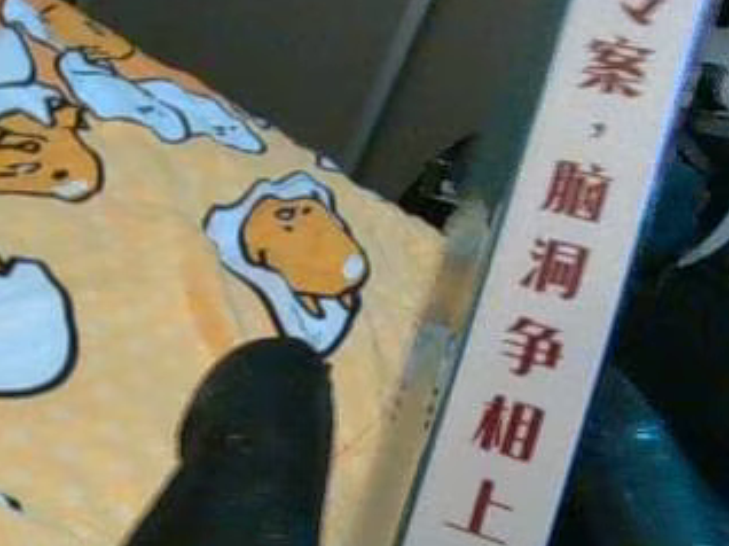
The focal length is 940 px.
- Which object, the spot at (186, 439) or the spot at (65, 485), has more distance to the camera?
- The spot at (65, 485).
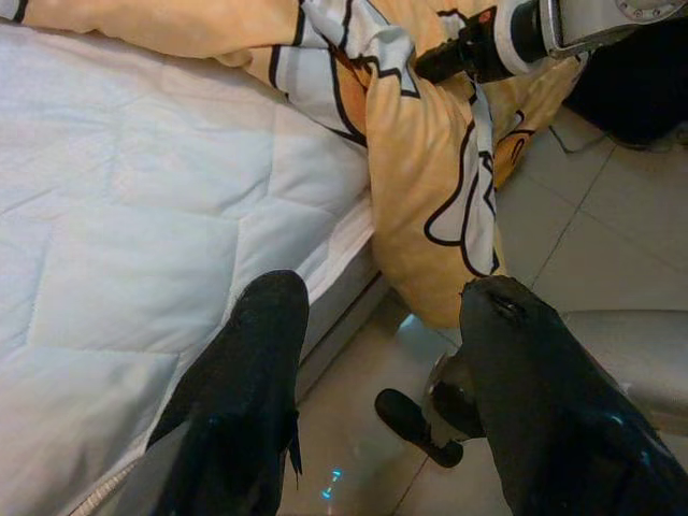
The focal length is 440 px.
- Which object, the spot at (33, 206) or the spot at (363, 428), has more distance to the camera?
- The spot at (363, 428).
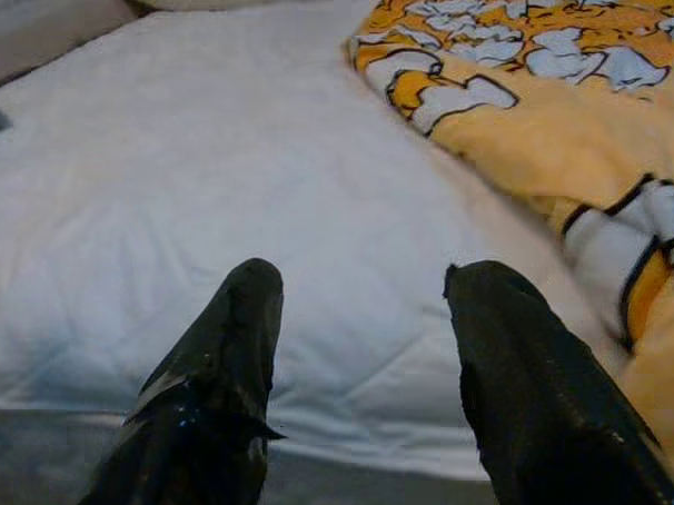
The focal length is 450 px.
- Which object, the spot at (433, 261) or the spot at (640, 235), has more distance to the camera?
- The spot at (433, 261).
